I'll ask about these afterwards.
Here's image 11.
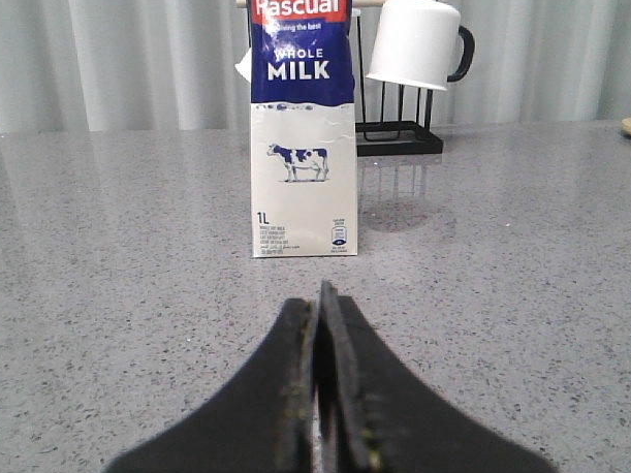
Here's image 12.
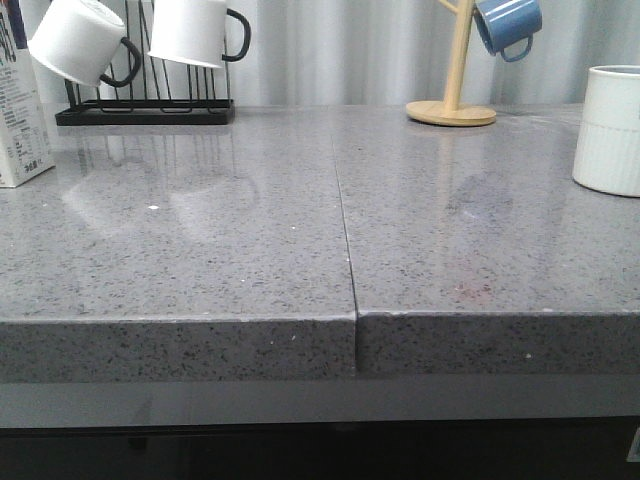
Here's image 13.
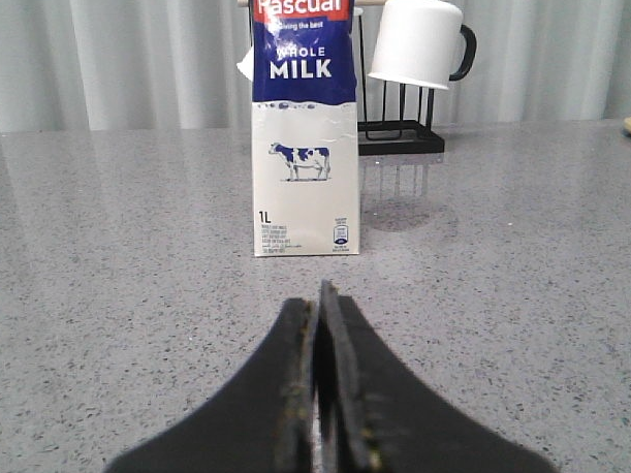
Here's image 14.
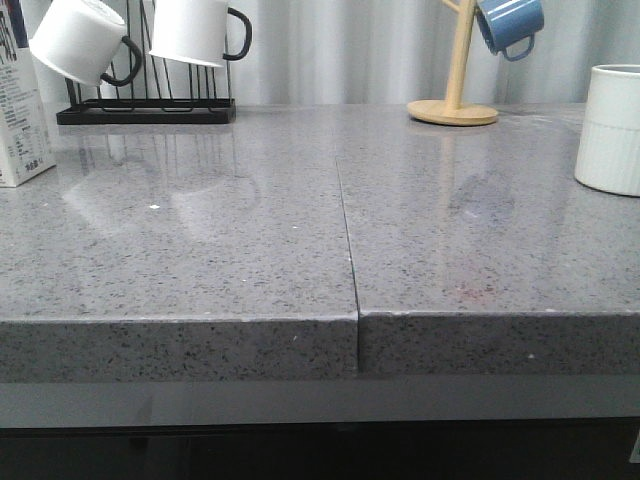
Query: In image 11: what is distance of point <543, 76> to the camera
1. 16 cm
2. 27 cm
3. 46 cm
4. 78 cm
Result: 4
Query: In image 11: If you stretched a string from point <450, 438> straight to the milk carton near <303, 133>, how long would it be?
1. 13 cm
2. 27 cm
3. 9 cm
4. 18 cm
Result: 2
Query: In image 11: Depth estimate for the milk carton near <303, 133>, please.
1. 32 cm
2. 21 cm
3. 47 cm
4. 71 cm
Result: 1
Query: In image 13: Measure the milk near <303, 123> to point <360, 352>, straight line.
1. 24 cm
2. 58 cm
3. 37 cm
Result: 1
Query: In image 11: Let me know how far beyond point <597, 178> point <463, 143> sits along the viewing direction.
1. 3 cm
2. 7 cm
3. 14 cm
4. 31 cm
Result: 3
